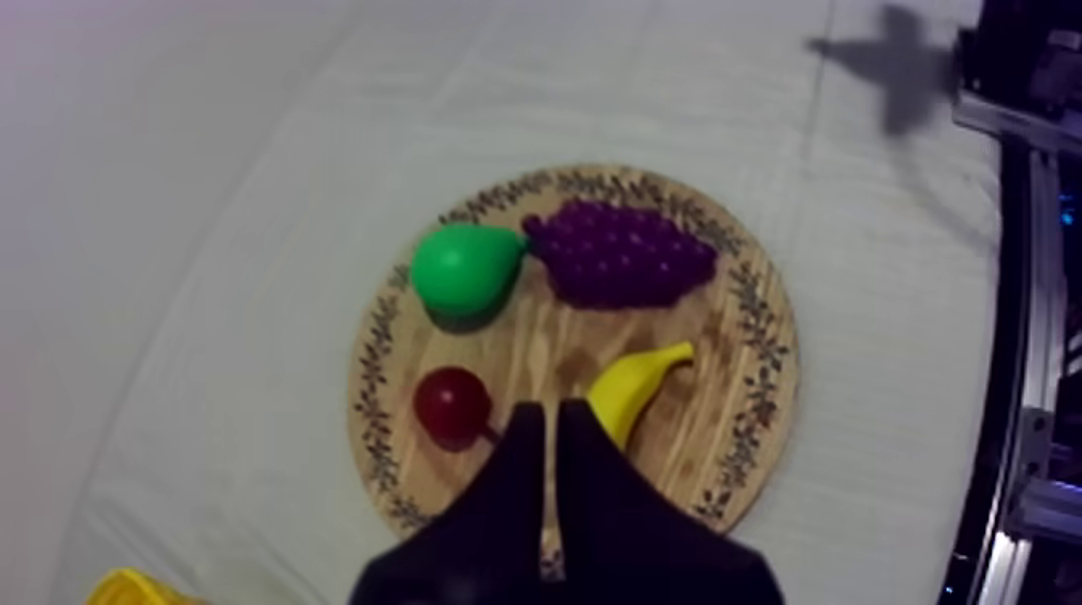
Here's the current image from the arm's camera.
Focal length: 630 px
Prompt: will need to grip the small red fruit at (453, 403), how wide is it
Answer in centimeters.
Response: 4.9 cm

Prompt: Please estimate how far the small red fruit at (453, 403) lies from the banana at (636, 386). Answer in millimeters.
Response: 119 mm

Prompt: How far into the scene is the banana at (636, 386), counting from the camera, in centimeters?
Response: 38.7 cm

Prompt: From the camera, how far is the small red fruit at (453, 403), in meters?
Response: 0.403 m

